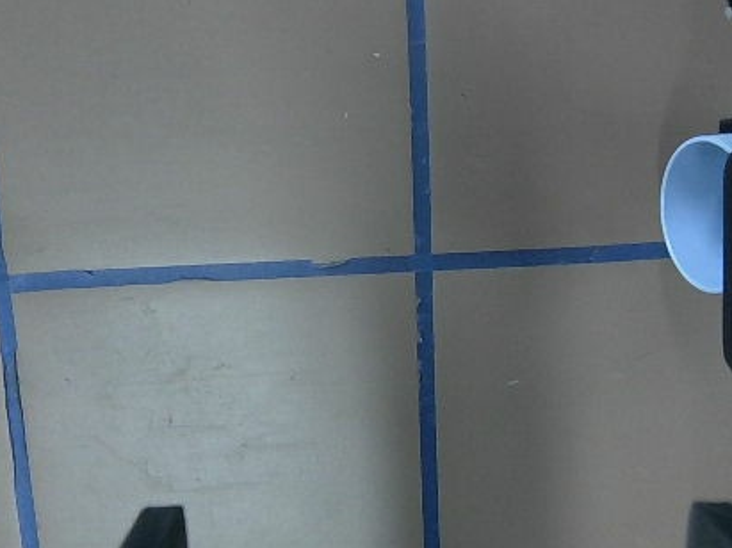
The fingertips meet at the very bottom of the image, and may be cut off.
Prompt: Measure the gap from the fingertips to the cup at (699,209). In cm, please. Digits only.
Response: 34.7

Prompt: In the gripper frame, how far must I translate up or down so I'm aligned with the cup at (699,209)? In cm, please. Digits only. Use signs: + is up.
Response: 3.8

